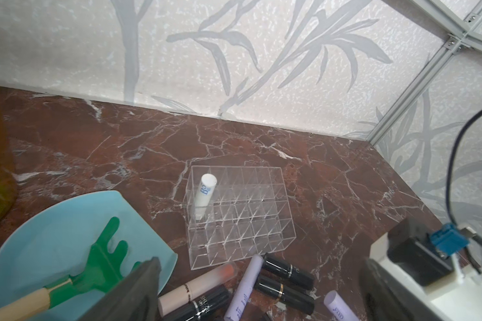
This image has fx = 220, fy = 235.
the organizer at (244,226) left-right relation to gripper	Left
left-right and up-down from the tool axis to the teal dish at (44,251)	Left by 22 centimeters, then down by 10 centimeters
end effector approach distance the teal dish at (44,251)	9 centimeters
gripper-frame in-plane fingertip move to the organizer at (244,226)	Left by 2 centimeters, then down by 16 centimeters
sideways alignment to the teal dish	Left by 22 centimeters
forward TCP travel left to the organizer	18 centimeters
